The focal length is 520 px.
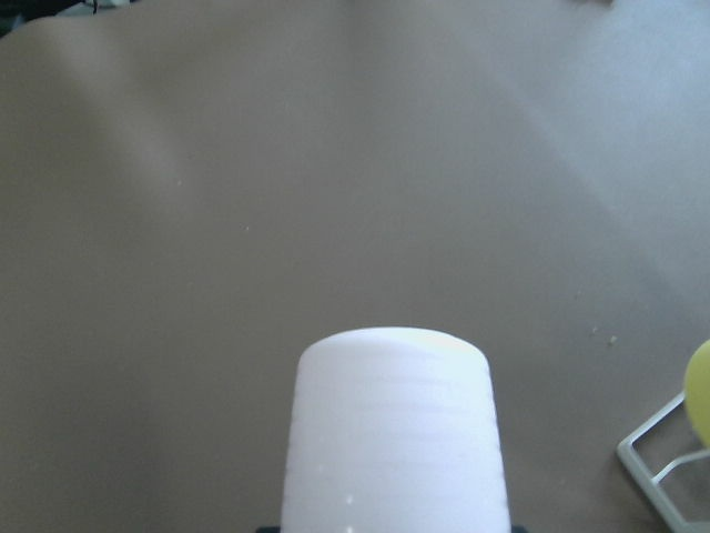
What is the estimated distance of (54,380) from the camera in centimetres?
33.7

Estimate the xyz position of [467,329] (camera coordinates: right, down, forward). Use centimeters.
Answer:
(8.1, 4.3, 37.2)

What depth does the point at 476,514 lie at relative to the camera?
107mm

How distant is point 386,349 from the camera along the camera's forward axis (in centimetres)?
12.3

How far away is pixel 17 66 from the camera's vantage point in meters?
0.435

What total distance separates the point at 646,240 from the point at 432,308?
0.614ft

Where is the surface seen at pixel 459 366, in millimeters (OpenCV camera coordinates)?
(25, 24, 125)

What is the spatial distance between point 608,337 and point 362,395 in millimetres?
318

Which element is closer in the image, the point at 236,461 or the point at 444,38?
the point at 236,461

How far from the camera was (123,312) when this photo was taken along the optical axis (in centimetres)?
35.8

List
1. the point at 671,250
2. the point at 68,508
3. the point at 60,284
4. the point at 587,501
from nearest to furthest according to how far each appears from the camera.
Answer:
the point at 68,508
the point at 587,501
the point at 60,284
the point at 671,250

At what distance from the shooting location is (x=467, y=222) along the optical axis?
1.334 feet

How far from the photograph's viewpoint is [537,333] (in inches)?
14.72

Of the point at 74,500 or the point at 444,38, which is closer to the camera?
the point at 74,500

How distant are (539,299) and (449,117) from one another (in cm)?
17.5

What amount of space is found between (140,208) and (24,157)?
10.4 centimetres

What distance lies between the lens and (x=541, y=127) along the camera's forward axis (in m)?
0.450

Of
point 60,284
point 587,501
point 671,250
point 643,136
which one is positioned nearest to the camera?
point 587,501

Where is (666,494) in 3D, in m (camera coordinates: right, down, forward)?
(0.202, 0.146, 0.333)

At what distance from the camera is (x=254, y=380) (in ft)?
1.136

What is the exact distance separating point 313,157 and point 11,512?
31.4 centimetres

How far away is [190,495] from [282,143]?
0.879ft
